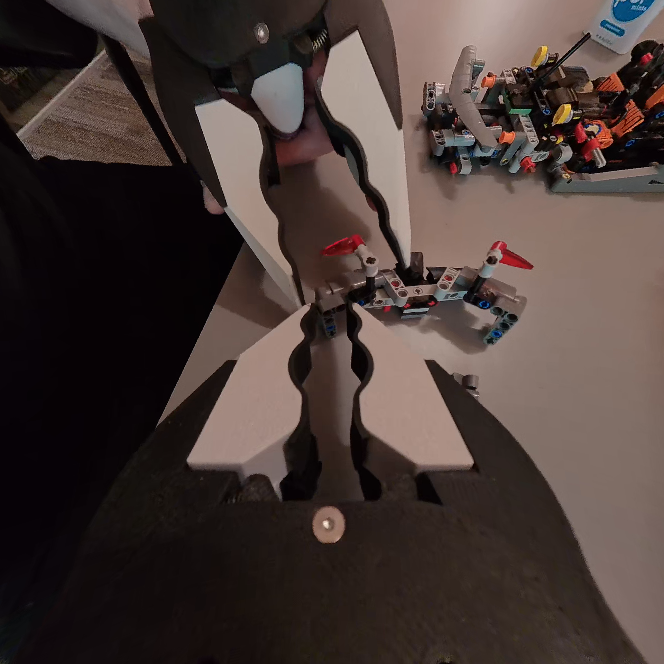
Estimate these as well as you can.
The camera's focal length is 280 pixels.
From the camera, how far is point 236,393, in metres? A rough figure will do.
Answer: Roughly 0.08 m from the viewpoint.
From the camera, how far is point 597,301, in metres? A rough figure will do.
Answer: Roughly 0.19 m from the viewpoint.
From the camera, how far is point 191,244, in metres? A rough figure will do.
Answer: Roughly 0.27 m from the viewpoint.
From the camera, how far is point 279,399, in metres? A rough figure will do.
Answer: Roughly 0.08 m from the viewpoint.
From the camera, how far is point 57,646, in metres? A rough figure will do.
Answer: Roughly 0.04 m from the viewpoint.
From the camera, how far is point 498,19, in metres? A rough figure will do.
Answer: Roughly 0.31 m from the viewpoint.
